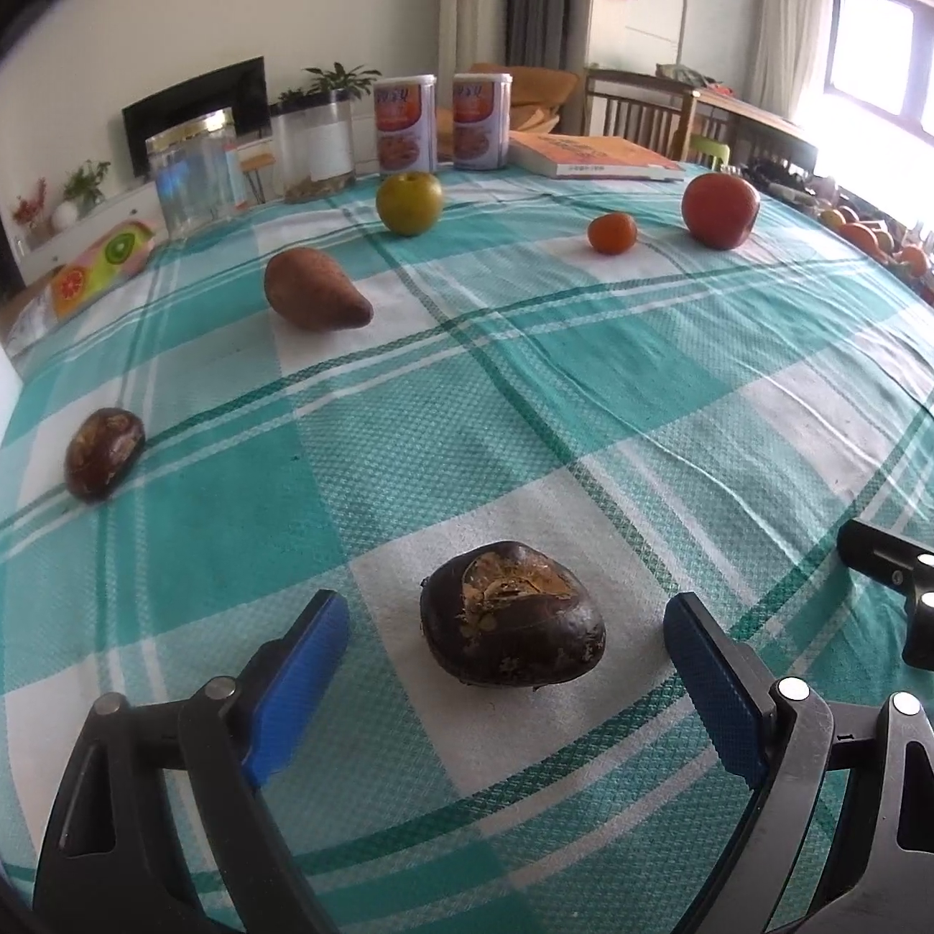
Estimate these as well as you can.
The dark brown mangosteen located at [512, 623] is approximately 3.7 centimeters in width.
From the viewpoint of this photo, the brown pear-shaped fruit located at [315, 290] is 17.7 centimeters away.
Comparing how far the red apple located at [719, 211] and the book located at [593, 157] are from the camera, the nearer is the red apple.
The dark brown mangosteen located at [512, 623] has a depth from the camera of 8.7 centimeters.
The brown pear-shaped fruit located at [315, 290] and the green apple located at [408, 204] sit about 12.2 centimeters from each other.
